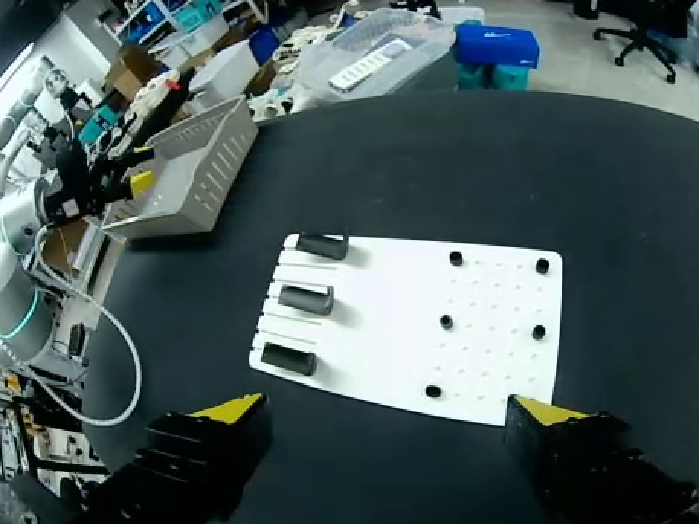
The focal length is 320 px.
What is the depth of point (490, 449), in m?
0.23
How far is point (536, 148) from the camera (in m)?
0.33
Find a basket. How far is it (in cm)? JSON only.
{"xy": [180, 164], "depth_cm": 56.8}
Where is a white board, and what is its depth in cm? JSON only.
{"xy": [380, 347], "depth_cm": 28.5}
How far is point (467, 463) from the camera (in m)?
0.23
